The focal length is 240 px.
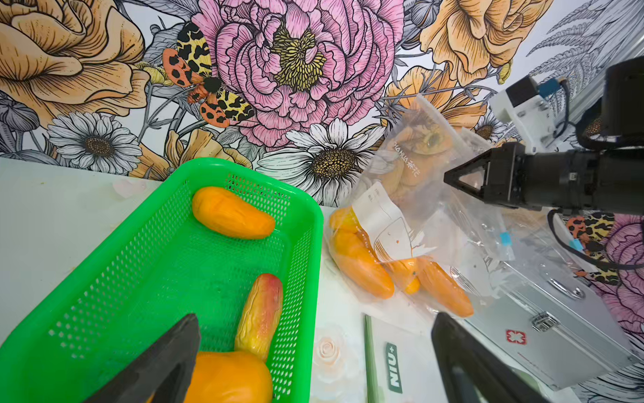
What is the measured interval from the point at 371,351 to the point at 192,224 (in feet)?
1.225

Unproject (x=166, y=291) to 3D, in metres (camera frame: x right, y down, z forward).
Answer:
(-0.226, 0.121, 0.345)

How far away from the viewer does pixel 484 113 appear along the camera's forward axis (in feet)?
1.874

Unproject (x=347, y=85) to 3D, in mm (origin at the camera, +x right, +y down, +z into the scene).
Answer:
(49, -207, 447)

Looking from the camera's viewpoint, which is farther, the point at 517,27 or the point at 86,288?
the point at 517,27

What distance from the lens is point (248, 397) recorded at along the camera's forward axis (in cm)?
25.3

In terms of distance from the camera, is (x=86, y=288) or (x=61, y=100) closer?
(x=86, y=288)

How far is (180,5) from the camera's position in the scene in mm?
311

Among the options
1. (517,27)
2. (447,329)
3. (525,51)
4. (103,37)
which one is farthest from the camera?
(525,51)

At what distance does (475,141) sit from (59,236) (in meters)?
0.680

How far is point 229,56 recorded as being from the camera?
366 mm

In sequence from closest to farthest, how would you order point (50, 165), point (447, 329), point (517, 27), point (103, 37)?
1. point (447, 329)
2. point (103, 37)
3. point (50, 165)
4. point (517, 27)

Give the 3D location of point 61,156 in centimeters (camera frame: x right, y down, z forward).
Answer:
(-44.8, -7.2, 39.9)

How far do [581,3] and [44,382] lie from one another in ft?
3.069

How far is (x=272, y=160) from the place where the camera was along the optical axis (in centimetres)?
51.5

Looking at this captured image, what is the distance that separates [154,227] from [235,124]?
0.214 meters

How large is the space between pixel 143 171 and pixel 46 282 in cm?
21.9

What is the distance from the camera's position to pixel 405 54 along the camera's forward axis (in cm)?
43.6

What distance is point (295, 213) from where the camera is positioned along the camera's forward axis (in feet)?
1.584

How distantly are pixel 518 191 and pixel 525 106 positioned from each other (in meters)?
0.097

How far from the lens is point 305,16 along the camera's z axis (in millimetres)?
359

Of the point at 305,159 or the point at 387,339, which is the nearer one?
the point at 387,339

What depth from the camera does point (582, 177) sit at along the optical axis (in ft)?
0.804
